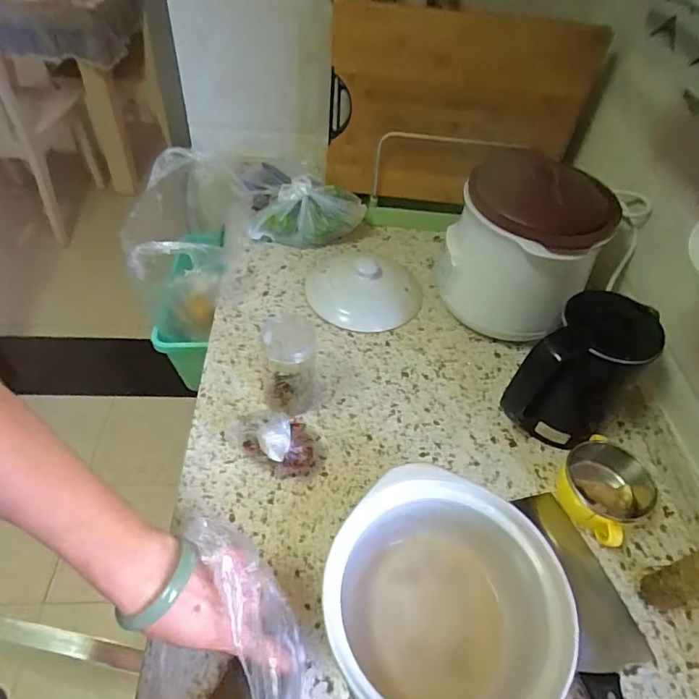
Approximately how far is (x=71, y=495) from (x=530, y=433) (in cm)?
51.7

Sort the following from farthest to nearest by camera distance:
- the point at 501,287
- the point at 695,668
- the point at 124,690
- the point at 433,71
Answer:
the point at 124,690
the point at 433,71
the point at 501,287
the point at 695,668

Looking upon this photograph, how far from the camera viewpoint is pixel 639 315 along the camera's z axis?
538mm

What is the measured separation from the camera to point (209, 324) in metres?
0.786

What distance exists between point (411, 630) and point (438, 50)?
0.743 m

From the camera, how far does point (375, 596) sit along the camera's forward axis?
471 millimetres

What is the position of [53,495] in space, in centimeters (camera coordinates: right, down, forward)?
(-19.3, 9.5, 31.8)

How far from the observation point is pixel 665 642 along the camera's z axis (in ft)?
1.586

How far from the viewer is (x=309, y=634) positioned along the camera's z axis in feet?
1.519

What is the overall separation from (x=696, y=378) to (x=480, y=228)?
312mm

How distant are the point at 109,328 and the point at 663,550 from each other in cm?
245.3

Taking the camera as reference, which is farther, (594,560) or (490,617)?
(594,560)

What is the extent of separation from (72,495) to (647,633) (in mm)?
542

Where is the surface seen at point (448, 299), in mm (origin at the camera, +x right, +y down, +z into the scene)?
(155, -79, 765)

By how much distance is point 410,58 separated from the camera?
70.6 centimetres

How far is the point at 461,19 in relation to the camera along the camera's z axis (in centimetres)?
66.3

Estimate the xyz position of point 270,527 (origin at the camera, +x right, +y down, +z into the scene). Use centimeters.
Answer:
(-8.5, 19.4, 53.0)

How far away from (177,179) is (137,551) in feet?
2.330

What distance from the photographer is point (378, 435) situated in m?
0.616

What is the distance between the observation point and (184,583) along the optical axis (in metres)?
0.349

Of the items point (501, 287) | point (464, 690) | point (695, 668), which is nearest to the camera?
point (464, 690)

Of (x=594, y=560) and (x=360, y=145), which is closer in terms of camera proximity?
(x=594, y=560)
